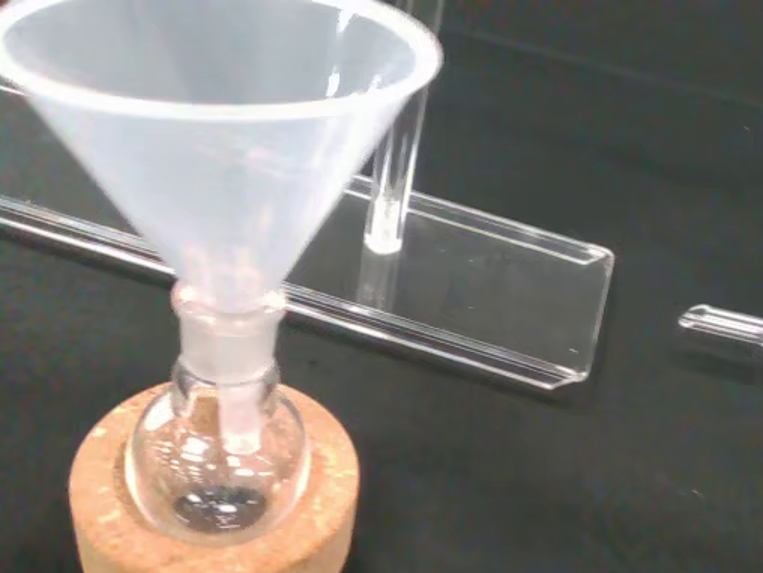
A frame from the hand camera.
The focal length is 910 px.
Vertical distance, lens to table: 24.1 centimeters
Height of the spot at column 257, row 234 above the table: 12.2 centimeters
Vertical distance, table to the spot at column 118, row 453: 3.0 centimeters
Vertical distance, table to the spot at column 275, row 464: 4.2 centimeters
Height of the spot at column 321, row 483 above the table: 3.0 centimeters
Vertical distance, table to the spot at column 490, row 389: 0.0 centimeters
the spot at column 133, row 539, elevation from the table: 3.0 centimeters
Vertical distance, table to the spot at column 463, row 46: 0.0 centimeters
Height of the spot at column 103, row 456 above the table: 3.0 centimeters
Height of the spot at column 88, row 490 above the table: 3.0 centimeters
